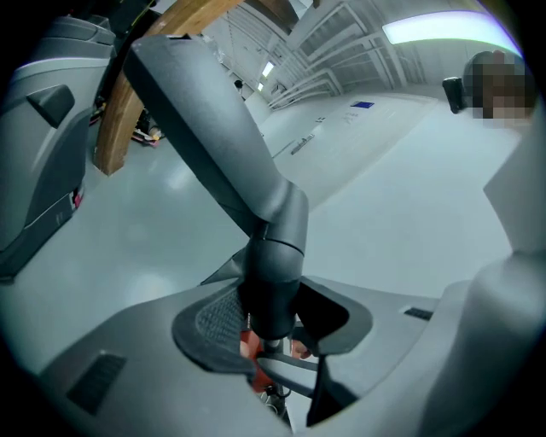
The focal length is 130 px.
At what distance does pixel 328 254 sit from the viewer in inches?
25.24

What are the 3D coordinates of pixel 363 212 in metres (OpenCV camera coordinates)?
(0.493, -0.013, 0.605)

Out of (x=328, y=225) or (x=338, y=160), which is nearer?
(x=328, y=225)

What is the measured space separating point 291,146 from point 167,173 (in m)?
1.518

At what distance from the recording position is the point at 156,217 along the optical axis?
25.56 inches

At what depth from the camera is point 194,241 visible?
29.82 inches

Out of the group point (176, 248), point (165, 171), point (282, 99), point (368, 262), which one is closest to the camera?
point (368, 262)

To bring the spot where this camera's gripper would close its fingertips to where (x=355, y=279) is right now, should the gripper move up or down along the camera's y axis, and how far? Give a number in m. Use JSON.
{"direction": "down", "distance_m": 0.238}

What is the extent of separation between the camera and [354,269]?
513 mm

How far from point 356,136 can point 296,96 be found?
373.0 cm

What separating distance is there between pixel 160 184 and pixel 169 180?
4.24 inches

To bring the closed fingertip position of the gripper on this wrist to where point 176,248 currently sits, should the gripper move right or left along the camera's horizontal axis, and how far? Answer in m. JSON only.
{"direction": "left", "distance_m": 0.553}

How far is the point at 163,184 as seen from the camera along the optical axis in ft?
2.705

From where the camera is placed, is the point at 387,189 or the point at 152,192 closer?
the point at 387,189

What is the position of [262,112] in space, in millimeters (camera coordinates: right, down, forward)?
(-430, -5109, 5365)

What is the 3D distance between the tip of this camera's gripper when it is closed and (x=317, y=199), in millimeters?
846

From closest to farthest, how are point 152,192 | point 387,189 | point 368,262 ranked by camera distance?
point 368,262 < point 387,189 < point 152,192

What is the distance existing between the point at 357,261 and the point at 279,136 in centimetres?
258.0

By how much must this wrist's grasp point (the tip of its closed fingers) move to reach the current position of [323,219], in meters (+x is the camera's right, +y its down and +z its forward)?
(0.318, -0.026, 0.654)

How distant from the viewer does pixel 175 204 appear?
2.714 ft

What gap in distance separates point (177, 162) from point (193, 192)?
1.430ft

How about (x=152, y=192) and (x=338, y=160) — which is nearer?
(x=152, y=192)

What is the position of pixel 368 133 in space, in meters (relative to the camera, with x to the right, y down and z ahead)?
(0.793, -0.664, 0.789)

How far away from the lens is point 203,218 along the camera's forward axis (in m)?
0.938

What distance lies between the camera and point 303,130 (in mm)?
1729

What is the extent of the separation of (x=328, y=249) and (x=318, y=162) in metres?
0.781

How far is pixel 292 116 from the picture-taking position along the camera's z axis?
2.644 metres
